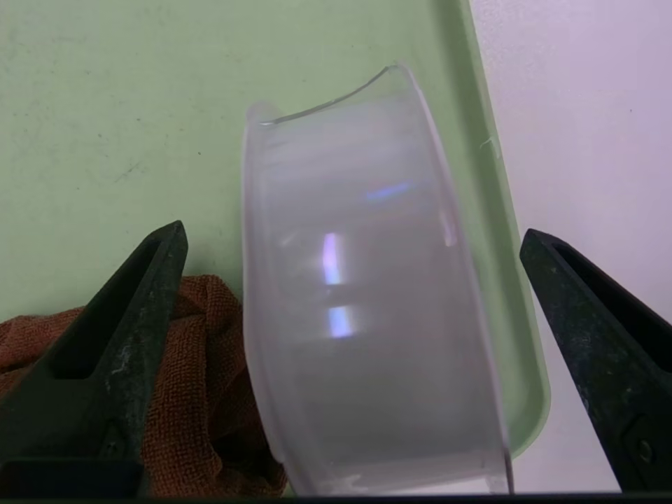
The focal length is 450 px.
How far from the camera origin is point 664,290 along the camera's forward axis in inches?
6.92

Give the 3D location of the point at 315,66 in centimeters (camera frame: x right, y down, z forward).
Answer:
(-0.7, -6.1, 14.7)

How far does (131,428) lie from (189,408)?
0.042 m

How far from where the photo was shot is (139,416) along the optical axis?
8.7 centimetres

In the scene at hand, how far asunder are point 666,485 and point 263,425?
10.7cm

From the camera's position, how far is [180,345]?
0.133 metres

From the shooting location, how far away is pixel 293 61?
5.76 inches

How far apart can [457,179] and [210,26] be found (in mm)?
97

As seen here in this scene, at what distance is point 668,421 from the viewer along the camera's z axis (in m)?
0.073

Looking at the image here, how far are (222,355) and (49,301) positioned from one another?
0.293 feet

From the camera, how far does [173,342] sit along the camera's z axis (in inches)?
5.30

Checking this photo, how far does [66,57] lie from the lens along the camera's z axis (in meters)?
0.145

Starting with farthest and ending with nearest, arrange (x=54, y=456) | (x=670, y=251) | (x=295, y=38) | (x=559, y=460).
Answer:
(x=559, y=460)
(x=670, y=251)
(x=295, y=38)
(x=54, y=456)

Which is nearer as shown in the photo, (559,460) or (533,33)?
(533,33)

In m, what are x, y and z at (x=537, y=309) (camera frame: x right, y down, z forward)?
(0.078, 0.022, 0.176)

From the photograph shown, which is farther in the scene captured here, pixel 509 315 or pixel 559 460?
pixel 559 460

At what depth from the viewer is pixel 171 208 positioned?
163 mm

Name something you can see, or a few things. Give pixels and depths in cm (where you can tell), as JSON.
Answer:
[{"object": "brown cloth", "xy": [190, 392], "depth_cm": 12.5}, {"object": "tub", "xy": [358, 315]}]
